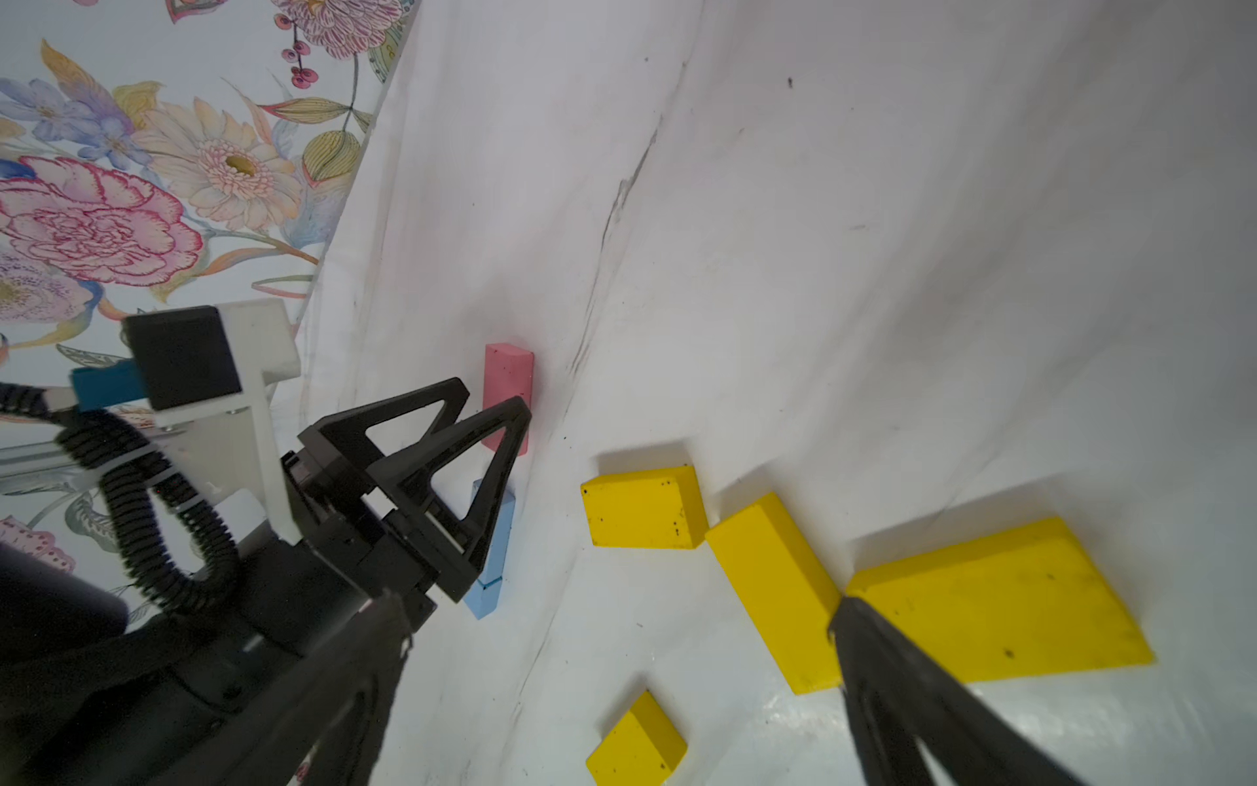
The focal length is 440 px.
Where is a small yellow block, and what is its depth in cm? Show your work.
Position in the image: (643, 509)
Opposite edges: (640, 472), (649, 547)
Size in the image = √((649 - 640)² + (547 - 472)²) = 76 px
Real size ≈ 3.3 cm
Distance = focal length · real size / size in the image = 440 · 3.3 / 76 = 19.1 cm
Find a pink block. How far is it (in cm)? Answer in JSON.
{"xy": [508, 361], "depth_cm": 26.0}
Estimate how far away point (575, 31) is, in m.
0.22
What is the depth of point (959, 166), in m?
0.13
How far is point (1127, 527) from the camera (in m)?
0.11
